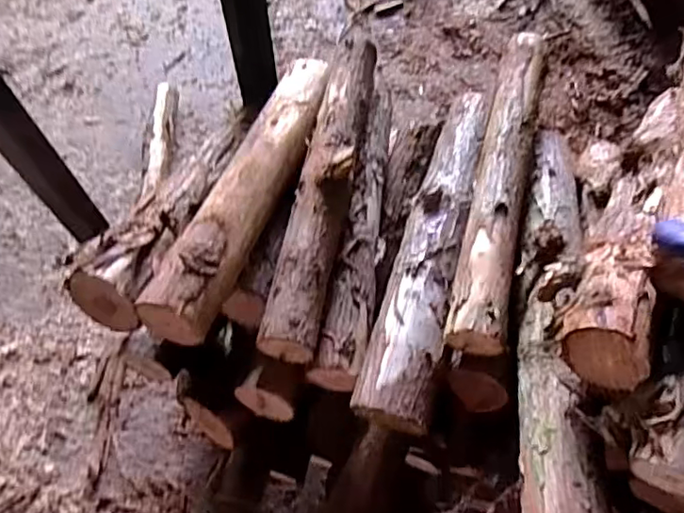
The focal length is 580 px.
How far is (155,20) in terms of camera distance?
1.999m

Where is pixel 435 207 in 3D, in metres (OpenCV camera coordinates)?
(0.123, -0.064, 0.767)

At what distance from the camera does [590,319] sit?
21.09 inches

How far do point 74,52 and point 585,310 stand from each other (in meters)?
1.897

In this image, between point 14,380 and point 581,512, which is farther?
point 14,380

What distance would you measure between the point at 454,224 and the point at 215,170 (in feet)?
1.152

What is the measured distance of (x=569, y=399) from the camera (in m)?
0.585

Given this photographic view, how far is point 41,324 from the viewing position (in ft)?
4.863

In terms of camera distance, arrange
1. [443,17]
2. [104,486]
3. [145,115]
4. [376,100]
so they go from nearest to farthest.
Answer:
[376,100], [104,486], [145,115], [443,17]

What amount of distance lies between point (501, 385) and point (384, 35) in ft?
5.110

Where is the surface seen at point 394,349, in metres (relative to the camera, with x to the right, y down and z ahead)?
(0.060, 0.107, 0.671)

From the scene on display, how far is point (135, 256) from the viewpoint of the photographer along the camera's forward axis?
27.43 inches

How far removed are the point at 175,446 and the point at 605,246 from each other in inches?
42.28

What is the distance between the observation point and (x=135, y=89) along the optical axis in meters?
1.839

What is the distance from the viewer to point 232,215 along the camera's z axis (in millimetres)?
717

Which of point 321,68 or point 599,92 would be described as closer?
point 321,68

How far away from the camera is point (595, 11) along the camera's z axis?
6.641 feet

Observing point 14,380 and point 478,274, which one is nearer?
point 478,274

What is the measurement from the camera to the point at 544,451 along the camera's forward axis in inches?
21.88

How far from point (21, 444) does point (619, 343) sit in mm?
1345

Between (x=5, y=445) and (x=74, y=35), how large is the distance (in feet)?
4.393

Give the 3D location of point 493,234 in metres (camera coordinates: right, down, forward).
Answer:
(0.181, -0.026, 0.697)

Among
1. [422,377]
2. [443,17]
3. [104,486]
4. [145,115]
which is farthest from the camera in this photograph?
[443,17]
